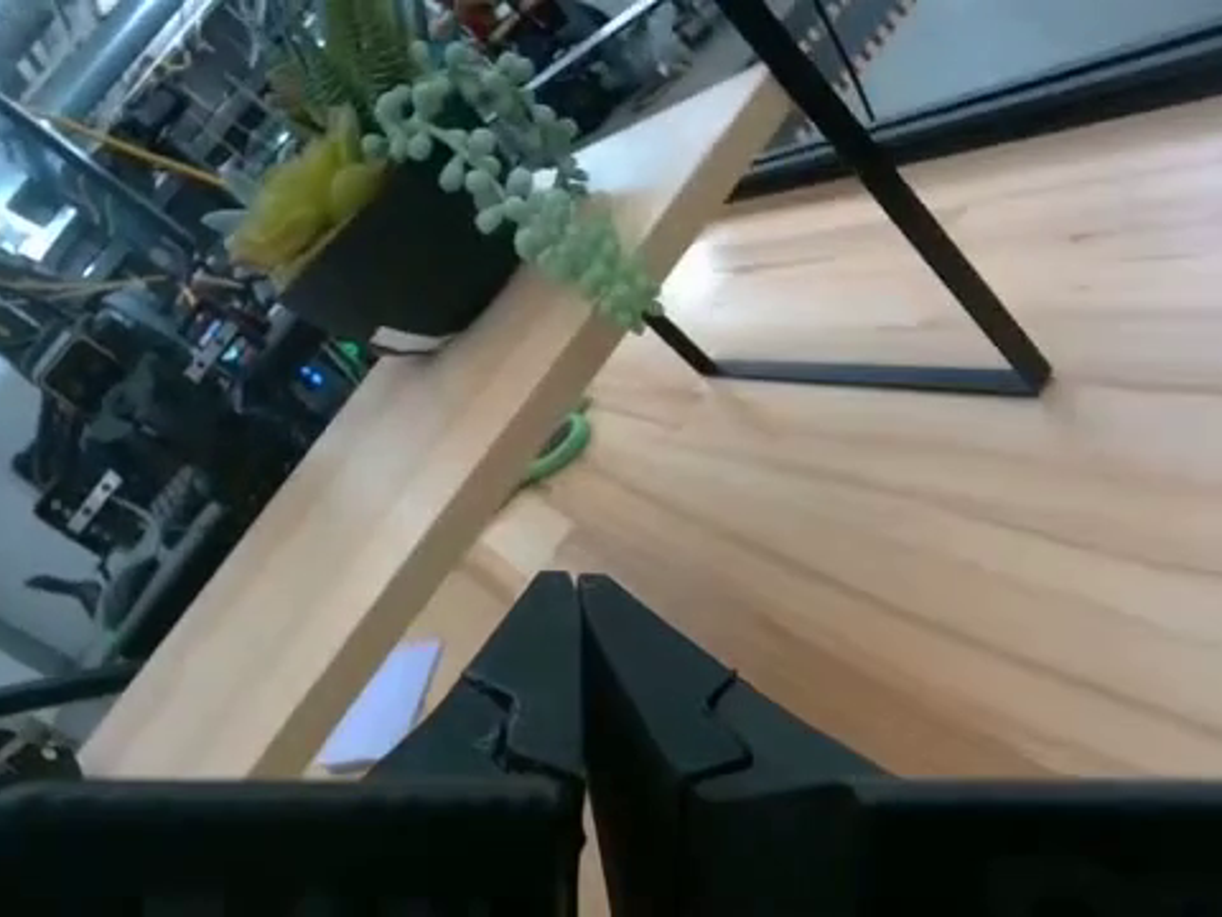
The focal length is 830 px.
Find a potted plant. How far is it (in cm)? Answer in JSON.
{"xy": [426, 194], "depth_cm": 27.3}
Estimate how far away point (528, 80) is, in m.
0.279
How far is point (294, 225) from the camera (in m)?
0.272
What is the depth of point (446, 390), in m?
0.277
